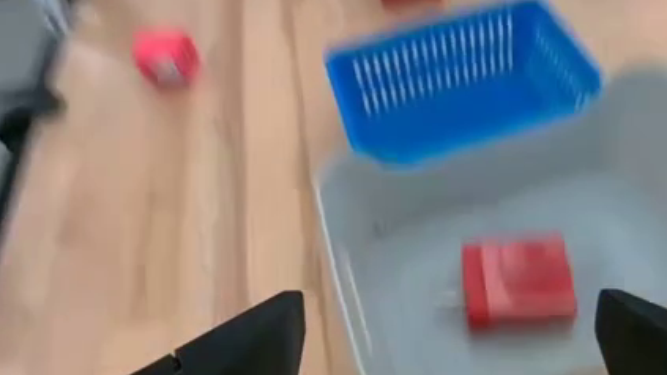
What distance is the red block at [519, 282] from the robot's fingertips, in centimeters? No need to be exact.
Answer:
16 centimeters
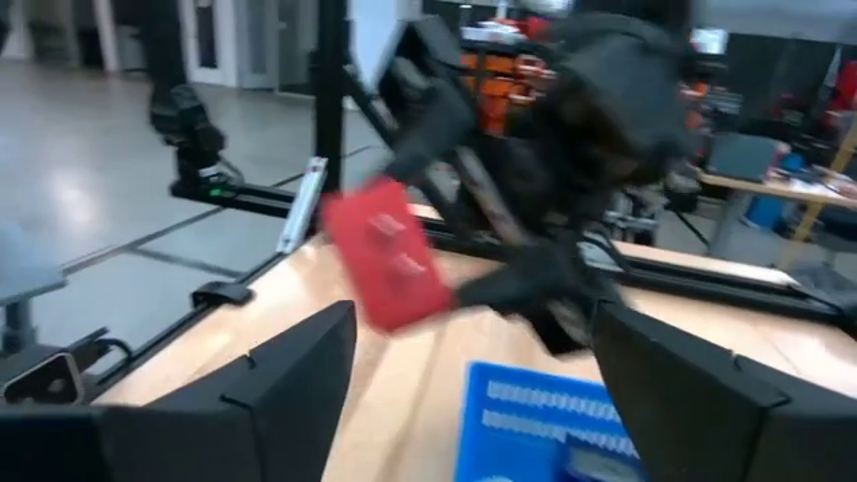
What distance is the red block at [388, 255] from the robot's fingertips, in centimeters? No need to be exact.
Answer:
4 centimeters
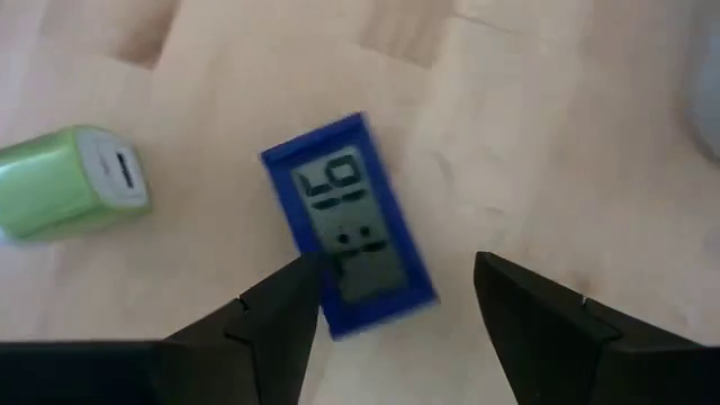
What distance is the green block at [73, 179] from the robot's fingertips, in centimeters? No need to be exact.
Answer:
10 centimeters
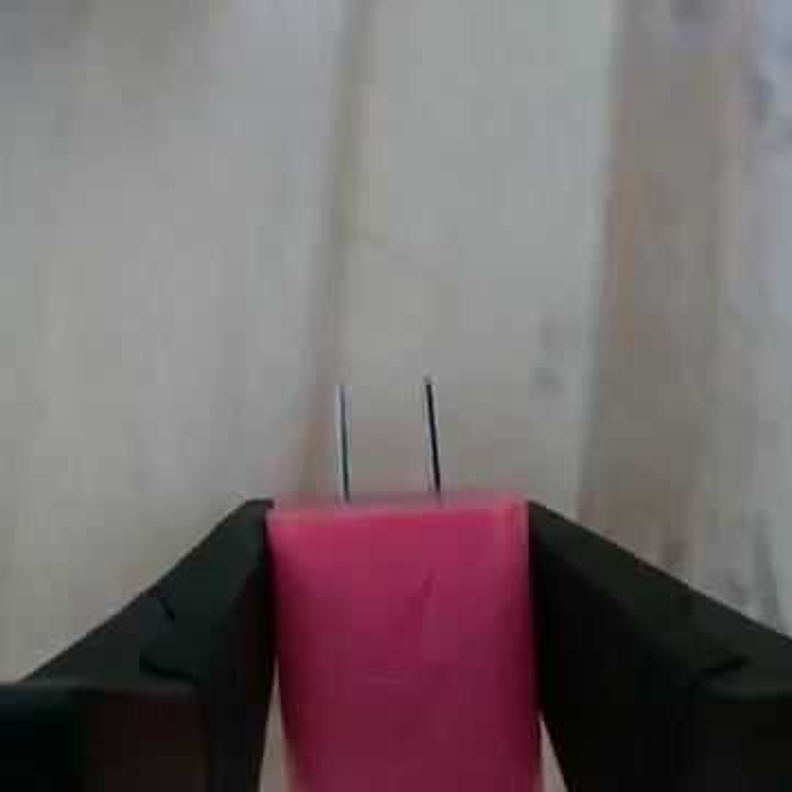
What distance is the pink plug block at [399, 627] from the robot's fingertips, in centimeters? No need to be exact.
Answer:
3 centimeters
